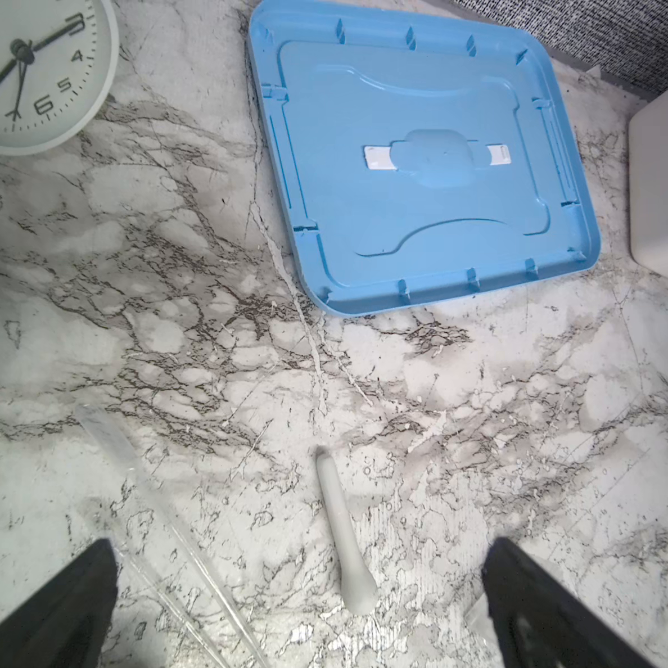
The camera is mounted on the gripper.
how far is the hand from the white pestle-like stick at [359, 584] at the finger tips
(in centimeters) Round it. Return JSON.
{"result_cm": 19}
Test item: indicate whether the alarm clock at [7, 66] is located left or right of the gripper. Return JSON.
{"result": "left"}
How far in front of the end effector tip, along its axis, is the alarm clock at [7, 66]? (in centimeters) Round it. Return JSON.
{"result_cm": 17}
